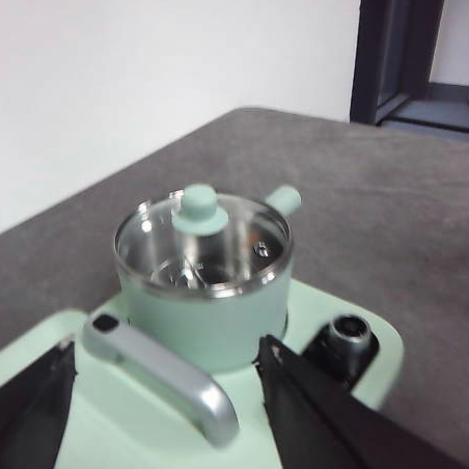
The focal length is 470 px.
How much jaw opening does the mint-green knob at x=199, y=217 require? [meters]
0.042 meters.
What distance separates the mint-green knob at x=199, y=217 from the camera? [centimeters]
39.2 centimeters.
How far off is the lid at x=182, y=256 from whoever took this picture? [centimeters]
48.2 centimeters.
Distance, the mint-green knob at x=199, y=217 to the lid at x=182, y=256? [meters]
0.098 meters.
